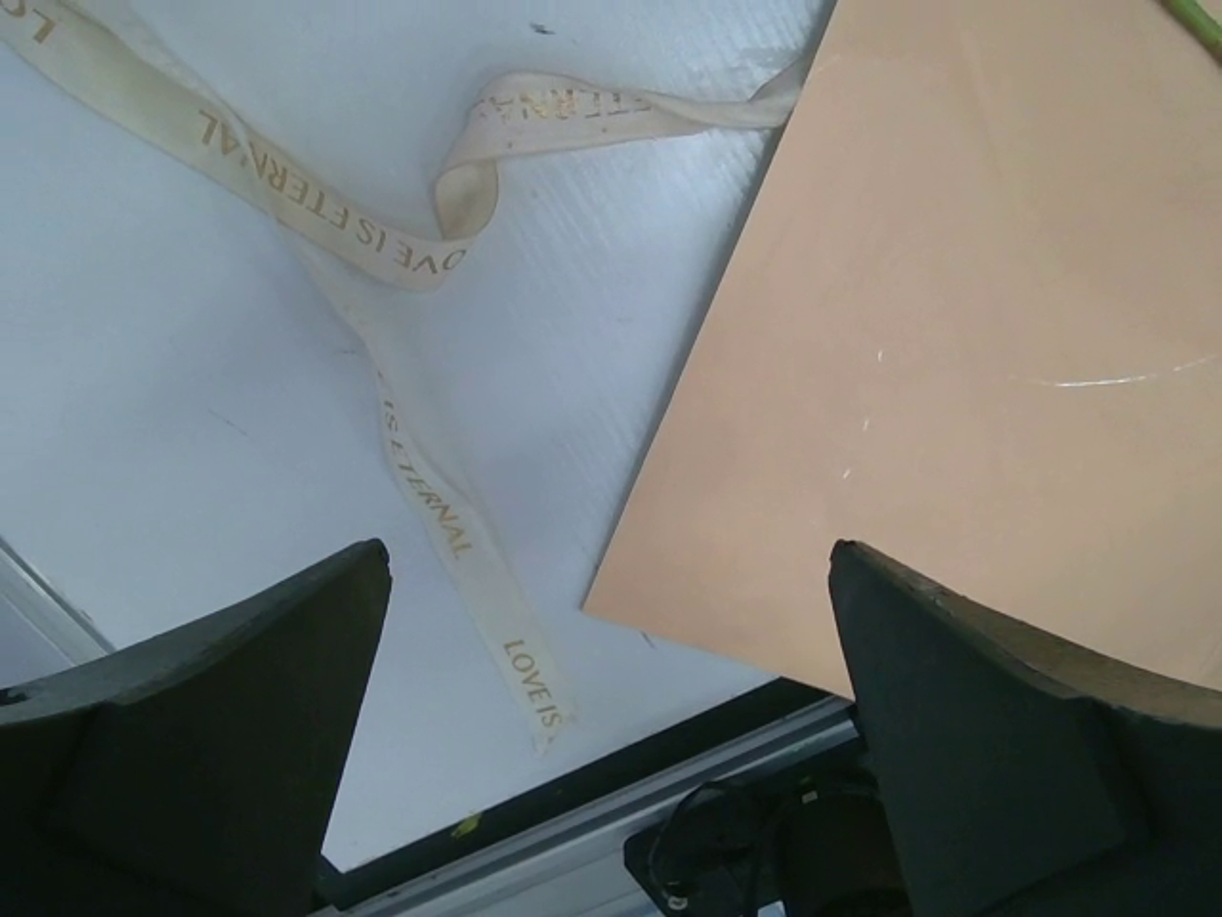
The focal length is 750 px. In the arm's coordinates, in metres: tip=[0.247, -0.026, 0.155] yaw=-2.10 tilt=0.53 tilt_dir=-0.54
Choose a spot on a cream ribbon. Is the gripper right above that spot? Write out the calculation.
Cream ribbon: at (86, 46)
Spot straight below the gripper: (612, 383)
Error right in the image ~ -0.160 m
Error up in the image ~ 0.111 m
Image right, in the arm's axes = (cos(yaw), sin(yaw)) = (cos(-2.10), sin(-2.10)) = (-0.505, -0.863)
Image up, in the arm's axes = (-sin(yaw), cos(yaw)) = (0.863, -0.505)
Move = error right * image right + error up * image up = -0.160 * (-0.505, -0.863) + 0.111 * (0.863, -0.505) = (0.177, 0.082) m
Target = tip + move = (0.247, -0.026) + (0.177, 0.082) = (0.424, 0.056) m
Length of the move = sqrt(0.177**2 + 0.082**2) = 0.195 m
Lined up (within 0.02 m)? 0.195 >= 0.02, so no
